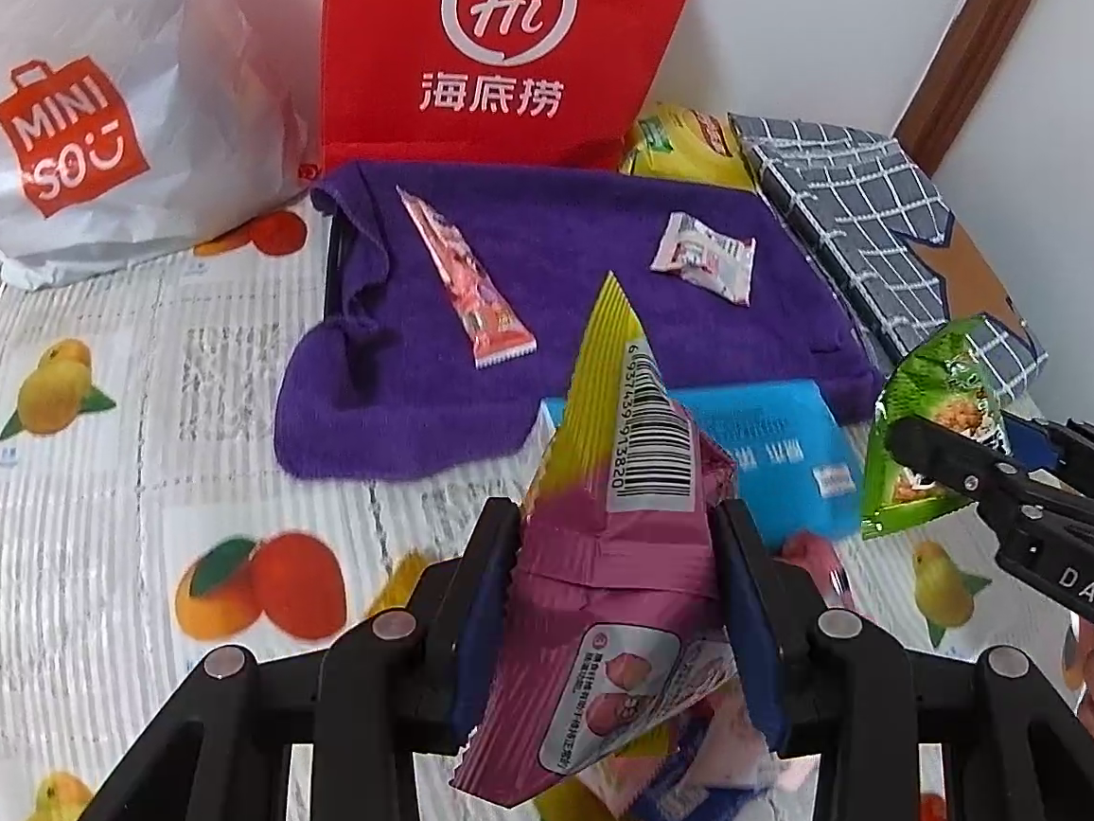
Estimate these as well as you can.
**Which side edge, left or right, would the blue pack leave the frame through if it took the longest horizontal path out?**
Left

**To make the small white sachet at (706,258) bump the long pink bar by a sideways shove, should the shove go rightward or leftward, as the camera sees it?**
Leftward

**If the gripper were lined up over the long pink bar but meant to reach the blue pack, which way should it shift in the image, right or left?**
Right

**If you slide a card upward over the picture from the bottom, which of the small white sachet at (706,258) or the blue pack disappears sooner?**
The blue pack

